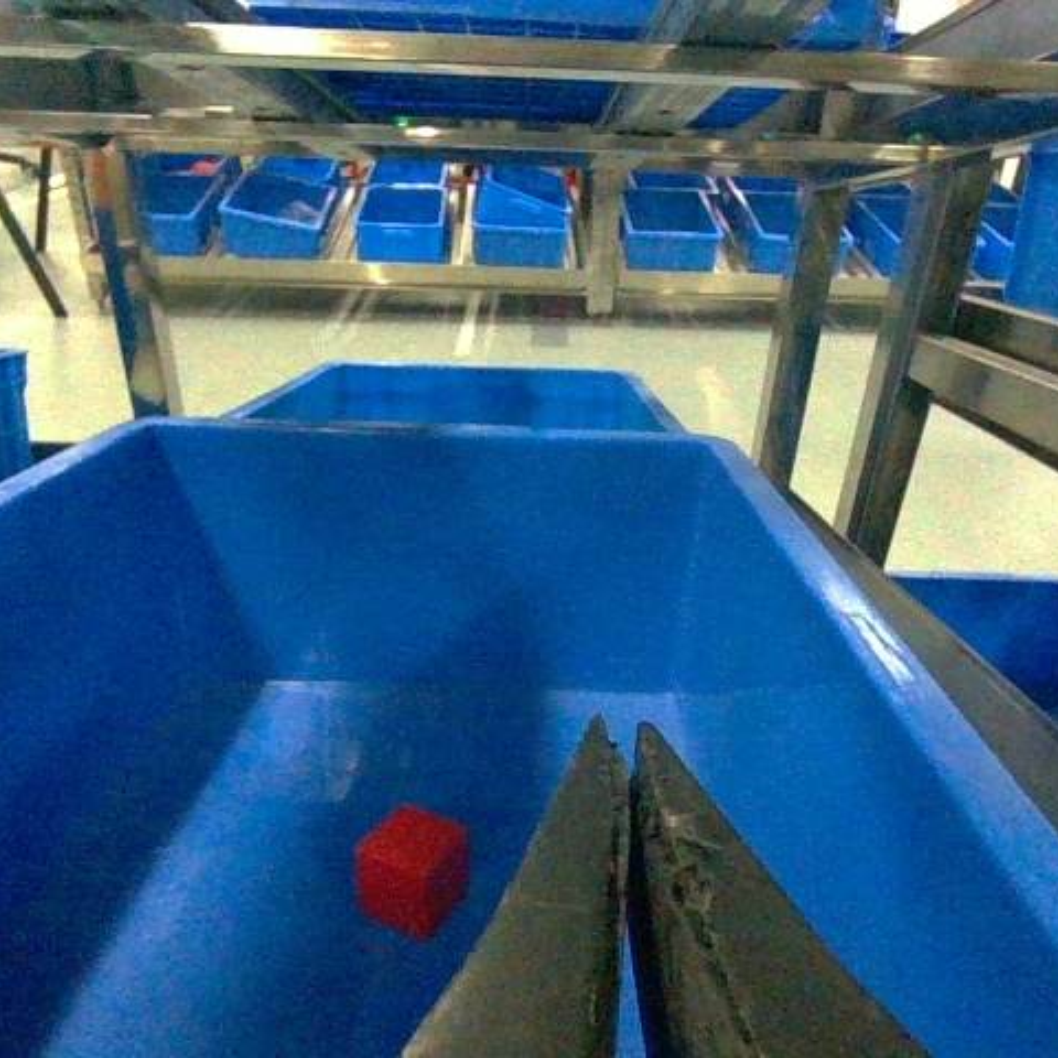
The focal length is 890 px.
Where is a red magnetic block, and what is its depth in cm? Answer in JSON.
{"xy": [413, 860], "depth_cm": 36.6}
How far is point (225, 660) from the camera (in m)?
0.56
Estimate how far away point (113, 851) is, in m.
0.42
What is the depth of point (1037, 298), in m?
0.85
